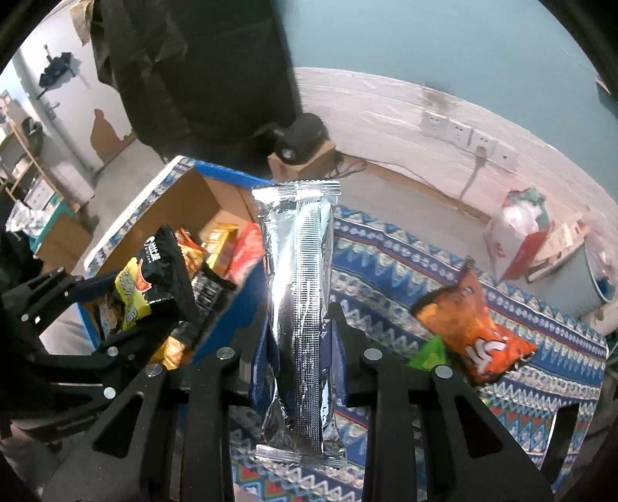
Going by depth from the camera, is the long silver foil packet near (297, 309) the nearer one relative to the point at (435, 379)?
no
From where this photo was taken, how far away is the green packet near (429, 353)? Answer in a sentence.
Relative to the camera, the green packet near (429, 353) sits at a depth of 210 millimeters.
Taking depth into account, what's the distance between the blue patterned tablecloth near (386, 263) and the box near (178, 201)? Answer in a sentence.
The actual distance between the blue patterned tablecloth near (386, 263) and the box near (178, 201) is close to 332 millimeters.
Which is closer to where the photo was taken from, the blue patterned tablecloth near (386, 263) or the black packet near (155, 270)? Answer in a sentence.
Depth-wise, of the blue patterned tablecloth near (386, 263) and the black packet near (155, 270), the nearer is the black packet.
